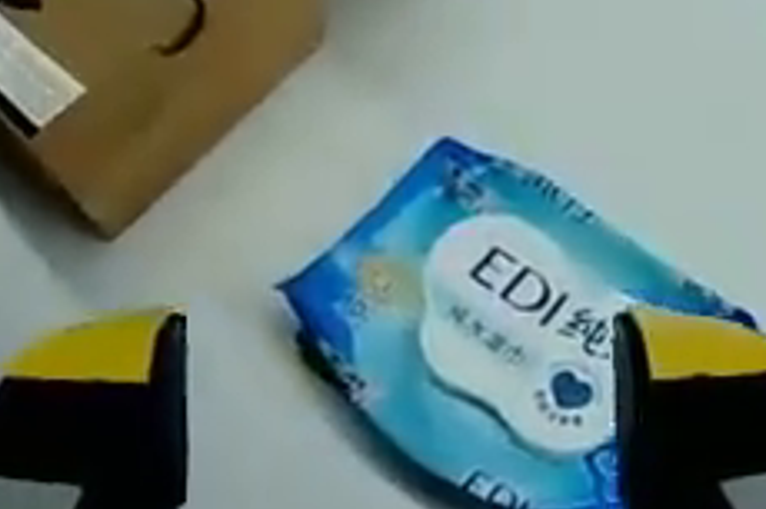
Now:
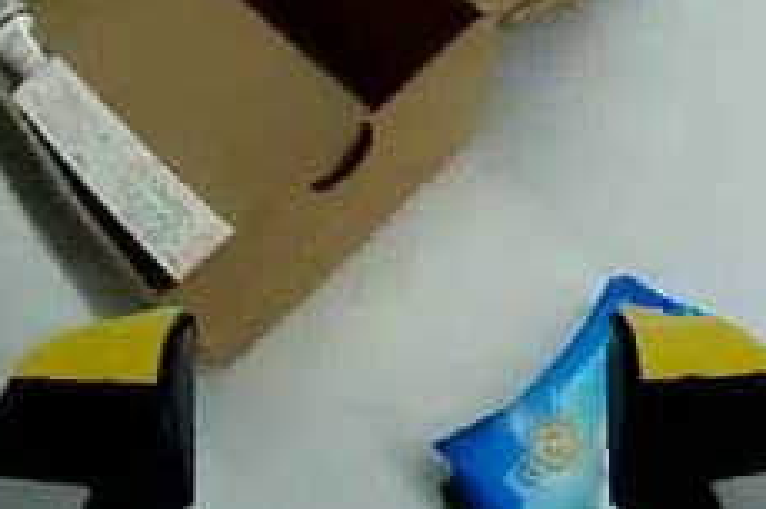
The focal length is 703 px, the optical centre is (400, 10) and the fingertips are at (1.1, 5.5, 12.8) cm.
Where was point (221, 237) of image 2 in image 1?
[75, 95]
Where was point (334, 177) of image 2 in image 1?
[175, 47]
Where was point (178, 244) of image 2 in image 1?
[50, 109]
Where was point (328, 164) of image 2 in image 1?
[169, 36]
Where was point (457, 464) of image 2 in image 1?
[294, 300]
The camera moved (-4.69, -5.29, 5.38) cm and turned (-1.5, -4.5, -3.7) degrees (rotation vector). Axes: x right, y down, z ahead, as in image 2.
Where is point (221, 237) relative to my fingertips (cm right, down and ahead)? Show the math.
Match in image 1: (75, 95)
Lens distortion: large, but it mostly cancels out here
Corrected for the turn = (75, 95) rotated by (1.5, 4.5, 3.7) degrees = (136, 55)
Parallax in y = 55 - 237 = -182 px
Pixels from centre = 55 - 10 = 45 px
Depth = (focal length * move down - pixels from centre * move ahead) / parallax = (703 * (-5.29) - 45 * 5.38) / (-182) = (-3718.87 - 242.1) / (-182) = -3960.97 / (-182) = 21.8 cm
Right of the camera ≈ -5.9 cm
Down from the camera ≈ 7.5 cm
Offset = (right, down, depth) - fingertips = (-5.9, 7.5, 21.8) - (1.1, 5.5, 12.8) = (-7.0, 2.0, 9.0) cm
Would closing now pinch that exact spot? no
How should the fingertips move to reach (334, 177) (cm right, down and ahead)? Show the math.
Match in image 1: (175, 47)
Lens distortion: small
Corrected for the turn = (175, 47) rotated by (1.5, 4.5, 3.7) degrees = (233, 15)
Parallax in y = 15 - 177 = -162 px
Pixels from centre = 15 - 10 = 5 px
Depth = (focal length * move down - pixels from centre * move ahead) / parallax = (703 * (-5.29) - 5 * 5.38) / (-162) = (-3718.87 - 26.9) / (-162) = -3745.77 / (-162) = 23.1 cm
Right of the camera ≈ -2.2 cm
Down from the camera ≈ 5.7 cm
Offset = (right, down, depth) - fingertips = (-2.2, 5.7, 23.1) - (1.1, 5.5, 12.8) = (-3.3, 0.2, 10.3) cm
Would closing now pinch that exact spot? no
